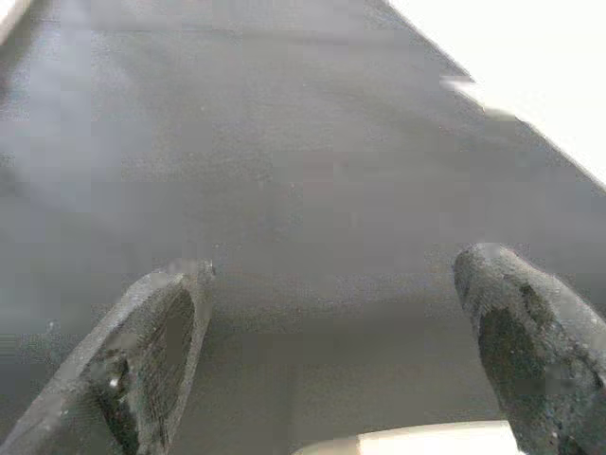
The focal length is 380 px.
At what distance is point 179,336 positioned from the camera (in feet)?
0.257

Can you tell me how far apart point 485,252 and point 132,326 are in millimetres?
77

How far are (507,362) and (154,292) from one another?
2.77 inches

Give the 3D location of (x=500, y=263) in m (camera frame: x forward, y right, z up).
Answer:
(0.083, 0.042, -0.009)

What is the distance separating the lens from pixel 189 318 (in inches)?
3.30

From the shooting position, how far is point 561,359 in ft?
0.198

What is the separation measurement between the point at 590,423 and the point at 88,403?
0.079 m

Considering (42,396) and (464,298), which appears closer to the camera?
(42,396)

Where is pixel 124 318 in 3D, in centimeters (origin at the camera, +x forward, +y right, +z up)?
(6.9, -3.2, -1.7)

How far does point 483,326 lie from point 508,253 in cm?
1.8

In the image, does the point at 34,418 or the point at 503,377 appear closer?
the point at 34,418

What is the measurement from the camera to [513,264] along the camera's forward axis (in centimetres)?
8.1

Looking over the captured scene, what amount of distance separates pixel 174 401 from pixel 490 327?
0.222ft

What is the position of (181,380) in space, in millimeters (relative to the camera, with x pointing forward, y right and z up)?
(80, -26, -33)

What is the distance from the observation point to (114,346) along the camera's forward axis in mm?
63

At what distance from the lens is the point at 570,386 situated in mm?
60

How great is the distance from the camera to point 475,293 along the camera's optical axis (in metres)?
0.089

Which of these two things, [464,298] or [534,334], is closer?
[534,334]

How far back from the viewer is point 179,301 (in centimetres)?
7.8

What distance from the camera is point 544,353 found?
0.064m
